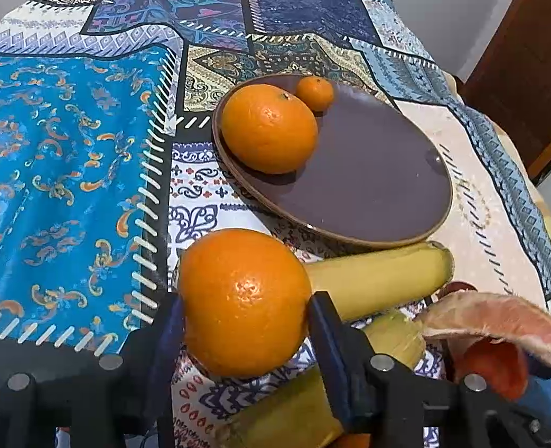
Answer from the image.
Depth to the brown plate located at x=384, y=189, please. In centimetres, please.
24.0 cm
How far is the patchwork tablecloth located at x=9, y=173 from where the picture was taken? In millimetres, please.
149 mm
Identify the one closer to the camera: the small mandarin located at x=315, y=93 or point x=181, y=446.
Point x=181, y=446
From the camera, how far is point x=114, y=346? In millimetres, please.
136 mm
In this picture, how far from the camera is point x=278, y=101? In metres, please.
0.192 m
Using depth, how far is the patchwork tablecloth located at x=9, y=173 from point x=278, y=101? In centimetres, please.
17.6 cm
